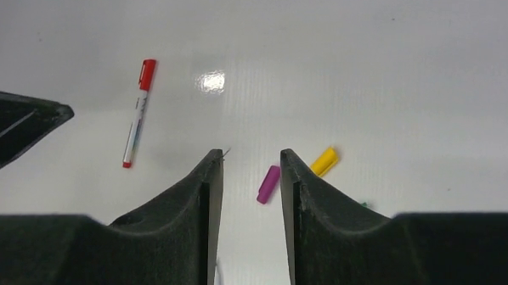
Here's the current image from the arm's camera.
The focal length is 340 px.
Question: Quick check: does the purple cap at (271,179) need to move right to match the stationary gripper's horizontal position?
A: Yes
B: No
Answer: B

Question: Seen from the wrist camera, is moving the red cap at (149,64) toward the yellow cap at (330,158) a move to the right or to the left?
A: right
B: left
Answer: A

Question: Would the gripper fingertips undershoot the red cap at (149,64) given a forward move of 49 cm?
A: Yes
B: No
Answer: B

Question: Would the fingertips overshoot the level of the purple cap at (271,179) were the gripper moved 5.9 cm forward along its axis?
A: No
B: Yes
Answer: A

